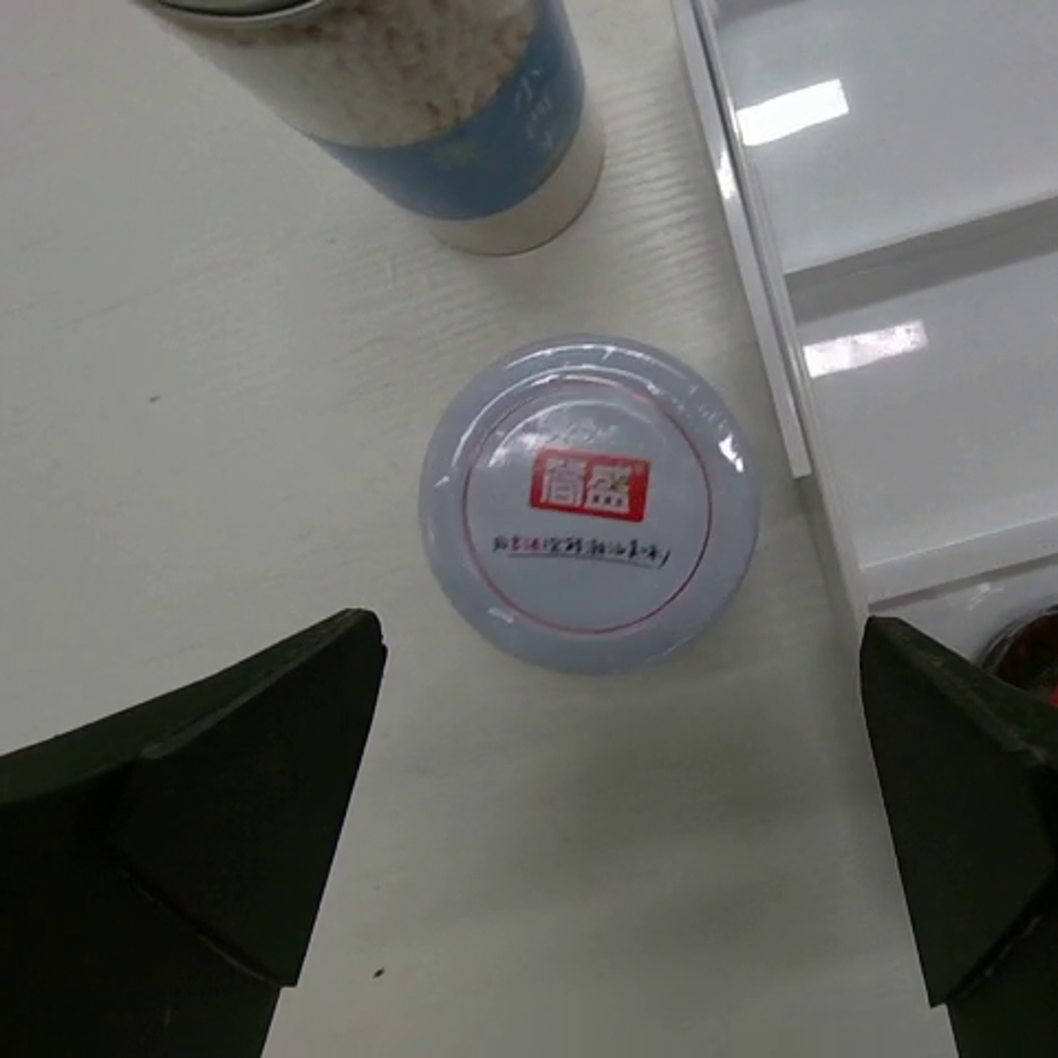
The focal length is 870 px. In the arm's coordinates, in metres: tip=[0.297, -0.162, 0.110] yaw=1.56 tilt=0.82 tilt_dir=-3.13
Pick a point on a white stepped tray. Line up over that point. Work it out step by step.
White stepped tray: pixel (1052, 236)
Going straight down, the gripper lands at: (618, 628)
Error right in the image ~ 0.109 m
Error up in the image ~ 0.090 m
Image right, in the arm's axes = (cos(yaw), sin(yaw)) = (cos(1.56), sin(1.56)) = (0.011, 1.000)
Image up, in the arm's axes = (-sin(yaw), cos(yaw)) = (-1.000, 0.011)
Move = error right * image right + error up * image up = 0.109 * (0.011, 1.000) + 0.090 * (-1.000, 0.011) = (-0.089, 0.110) m
Target = tip + move = (0.297, -0.162) + (-0.089, 0.110) = (0.208, -0.052) m
Length of the move = sqrt((-0.089)**2 + 0.110**2) = 0.141 m
Lined up before moving (within 0.02 m)? 0.141 >= 0.02, so no
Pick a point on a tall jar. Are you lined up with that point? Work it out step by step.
Tall jar: pixel (450, 100)
Going straight down, the gripper lands at: (618, 628)
Error right in the image ~ -0.027 m
Error up in the image ~ 0.090 m
Image right, in the arm's axes = (cos(yaw), sin(yaw)) = (cos(1.56), sin(1.56)) = (0.011, 1.000)
Image up, in the arm's axes = (-sin(yaw), cos(yaw)) = (-1.000, 0.011)
Move = error right * image right + error up * image up = -0.027 * (0.011, 1.000) + 0.090 * (-1.000, 0.011) = (-0.090, -0.026) m
Target = tip + move = (0.297, -0.162) + (-0.090, -0.026) = (0.207, -0.188) m
Length of the move = sqrt((-0.090)**2 + (-0.026)**2) = 0.094 m
Lined up (within 0.02 m)? 0.094 >= 0.02, so no
